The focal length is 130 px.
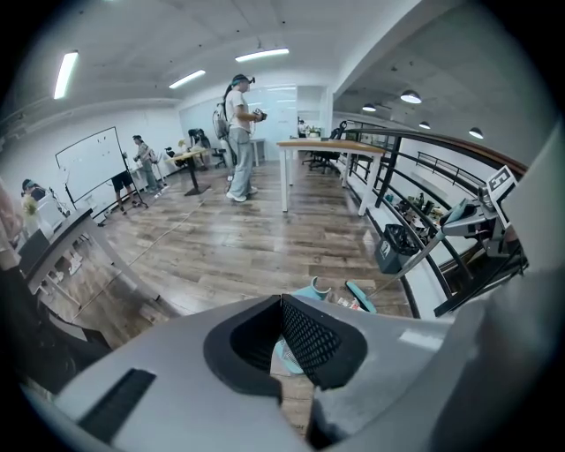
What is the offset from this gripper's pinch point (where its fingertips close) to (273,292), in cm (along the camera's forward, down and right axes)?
(70.2, 36.4, -5.9)

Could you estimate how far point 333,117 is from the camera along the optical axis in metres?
4.79

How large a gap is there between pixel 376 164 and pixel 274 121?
3.77 metres

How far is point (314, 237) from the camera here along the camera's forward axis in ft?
3.96

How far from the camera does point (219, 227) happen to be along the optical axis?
1373 mm

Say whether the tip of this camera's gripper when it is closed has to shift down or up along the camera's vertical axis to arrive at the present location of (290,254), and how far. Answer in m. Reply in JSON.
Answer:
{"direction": "down", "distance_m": 0.161}

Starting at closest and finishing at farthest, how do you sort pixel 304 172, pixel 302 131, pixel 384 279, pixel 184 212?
pixel 384 279, pixel 184 212, pixel 304 172, pixel 302 131

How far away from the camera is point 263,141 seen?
3874mm

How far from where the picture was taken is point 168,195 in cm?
232.8

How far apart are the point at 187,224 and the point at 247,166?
105.0cm

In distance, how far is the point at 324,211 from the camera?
155.2 centimetres

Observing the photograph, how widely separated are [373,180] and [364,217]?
456 mm

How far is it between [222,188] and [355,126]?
652.8 cm

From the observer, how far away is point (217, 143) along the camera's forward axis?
3.98 metres

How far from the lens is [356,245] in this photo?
43.18 inches

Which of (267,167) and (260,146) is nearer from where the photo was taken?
(267,167)

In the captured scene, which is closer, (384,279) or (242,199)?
(384,279)

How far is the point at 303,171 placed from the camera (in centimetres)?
290.6

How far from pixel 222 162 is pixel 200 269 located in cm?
425.7

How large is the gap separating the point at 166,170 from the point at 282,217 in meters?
5.21

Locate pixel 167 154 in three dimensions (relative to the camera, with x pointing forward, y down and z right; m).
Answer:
(3.472, -2.598, -3.982)

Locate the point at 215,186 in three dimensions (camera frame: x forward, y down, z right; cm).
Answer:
(241.5, -81.5, -128.3)

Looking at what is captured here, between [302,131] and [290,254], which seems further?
[302,131]

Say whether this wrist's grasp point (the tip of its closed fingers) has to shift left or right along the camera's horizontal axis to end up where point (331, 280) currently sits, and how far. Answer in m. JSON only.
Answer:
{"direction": "right", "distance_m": 0.341}

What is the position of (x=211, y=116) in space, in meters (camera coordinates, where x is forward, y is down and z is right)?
(3.462, -3.794, -2.373)

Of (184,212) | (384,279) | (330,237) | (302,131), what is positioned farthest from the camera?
(302,131)

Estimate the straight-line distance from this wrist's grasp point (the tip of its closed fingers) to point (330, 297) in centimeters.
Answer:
82.0
